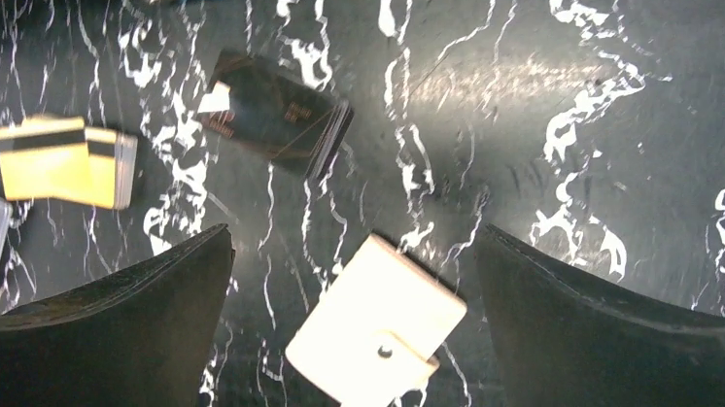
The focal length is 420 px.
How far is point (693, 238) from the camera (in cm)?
23.3
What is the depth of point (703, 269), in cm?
23.4
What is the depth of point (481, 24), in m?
0.247
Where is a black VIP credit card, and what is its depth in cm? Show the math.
Position in the image: (283, 119)
Endpoints: (210, 80), (337, 147)
Size in pixels = sqrt((337 - 210)^2 + (147 - 80)^2) = 144 px
Physical size: about 9.4 cm
Depth = focal length * physical size / size in pixels = 420 * 9.4 / 144 = 27.4 cm
